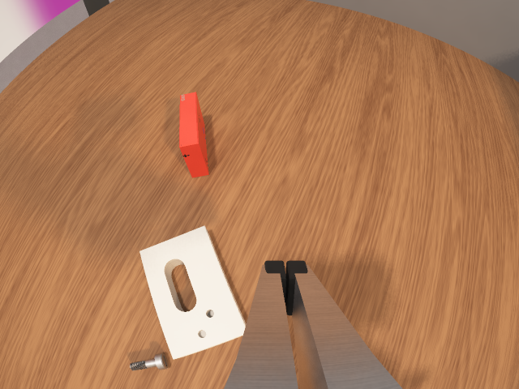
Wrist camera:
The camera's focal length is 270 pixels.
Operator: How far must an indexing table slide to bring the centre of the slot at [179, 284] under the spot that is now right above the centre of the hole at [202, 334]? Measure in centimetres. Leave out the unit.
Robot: 3.5
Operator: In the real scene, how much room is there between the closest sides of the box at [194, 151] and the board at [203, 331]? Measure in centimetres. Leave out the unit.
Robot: 5.1
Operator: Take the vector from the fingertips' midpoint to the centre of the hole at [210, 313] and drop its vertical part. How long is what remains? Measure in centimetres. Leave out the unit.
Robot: 4.4
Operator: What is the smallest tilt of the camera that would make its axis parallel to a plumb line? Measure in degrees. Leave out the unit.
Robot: 29
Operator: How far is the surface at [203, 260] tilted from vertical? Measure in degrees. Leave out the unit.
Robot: 90
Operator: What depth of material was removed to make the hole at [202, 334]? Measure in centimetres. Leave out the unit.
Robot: 0.4
